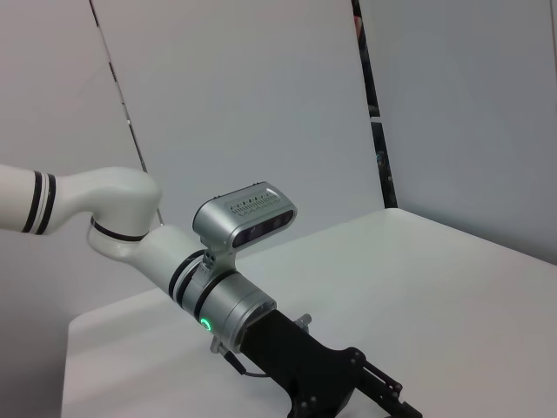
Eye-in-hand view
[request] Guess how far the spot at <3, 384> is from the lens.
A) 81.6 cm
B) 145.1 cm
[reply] A) 81.6 cm
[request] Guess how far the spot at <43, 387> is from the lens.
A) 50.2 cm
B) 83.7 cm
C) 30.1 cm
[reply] B) 83.7 cm
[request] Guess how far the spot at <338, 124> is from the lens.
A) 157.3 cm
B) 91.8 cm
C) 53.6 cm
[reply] B) 91.8 cm
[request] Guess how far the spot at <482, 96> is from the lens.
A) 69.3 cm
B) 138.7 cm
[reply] A) 69.3 cm
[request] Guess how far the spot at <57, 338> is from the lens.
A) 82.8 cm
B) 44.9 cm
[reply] A) 82.8 cm
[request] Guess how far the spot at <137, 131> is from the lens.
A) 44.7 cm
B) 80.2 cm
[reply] B) 80.2 cm
